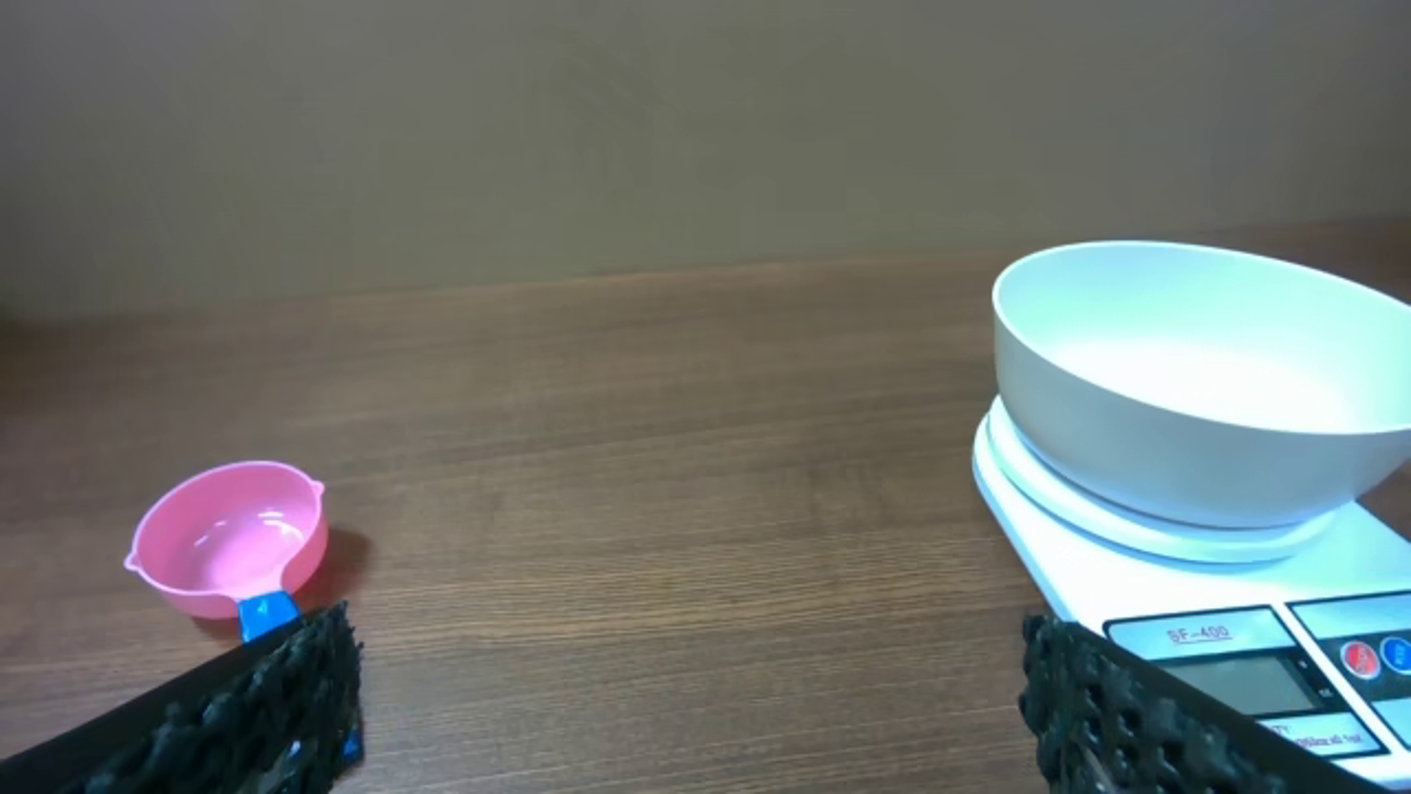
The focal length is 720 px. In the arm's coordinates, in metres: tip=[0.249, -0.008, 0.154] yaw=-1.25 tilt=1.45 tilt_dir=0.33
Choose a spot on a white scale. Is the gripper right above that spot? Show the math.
White scale: pixel (1266, 609)
Spot straight below the gripper: below the picture
Offset right in the picture ≈ 0.204 m
Offset up in the picture ≈ 0.122 m
Picture right, in the arm's axes = (cos(yaw), sin(yaw)) = (cos(-1.25), sin(-1.25)) = (0.315, -0.949)
Picture up, in the arm's axes = (-sin(yaw), cos(yaw)) = (0.949, 0.315)
Move = offset right × picture right + offset up × picture up = 0.204 × (0.315, -0.949) + 0.122 × (0.949, 0.315) = (0.180, -0.155) m
Target = tip + move = (0.249, -0.008) + (0.180, -0.155) = (0.429, -0.163) m
Distance to move = √(0.180² + (-0.155)²) = 0.238 m
Lined up (within 0.02 m)? 0.238 ≥ 0.02, so no
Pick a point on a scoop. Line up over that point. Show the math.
Scoop: pixel (232, 532)
Spot straight below the gripper: below the picture
Offset right in the picture ≈ -0.237 m
Offset up in the picture ≈ 0.187 m
Picture right, in the arm's axes = (cos(yaw), sin(yaw)) = (cos(-1.25), sin(-1.25)) = (0.315, -0.949)
Picture up, in the arm's axes = (-sin(yaw), cos(yaw)) = (0.949, 0.315)
Move = offset right × picture right + offset up × picture up = -0.237 × (0.315, -0.949) + 0.187 × (0.949, 0.315) = (0.103, 0.284) m
Target = tip + move = (0.249, -0.008) + (0.103, 0.284) = (0.352, 0.276) m
Distance to move = √(0.103² + 0.284²) = 0.302 m
Lined up before the move (within 0.02 m)? 0.302 ≥ 0.02, so no
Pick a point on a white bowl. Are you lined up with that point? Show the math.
White bowl: pixel (1202, 365)
Spot straight below the gripper: below the picture
Offset right in the picture ≈ 0.241 m
Offset up in the picture ≈ 0.248 m
Picture right, in the arm's axes = (cos(yaw), sin(yaw)) = (cos(-1.25), sin(-1.25)) = (0.315, -0.949)
Picture up, in the arm's axes = (-sin(yaw), cos(yaw)) = (0.949, 0.315)
Move = offset right × picture right + offset up × picture up = 0.241 × (0.315, -0.949) + 0.248 × (0.949, 0.315) = (0.311, -0.151) m
Target = tip + move = (0.249, -0.008) + (0.311, -0.151) = (0.560, -0.159) m
Distance to move = √(0.311² + (-0.151)²) = 0.346 m
Lined up (within 0.02 m)? 0.346 ≥ 0.02, so no
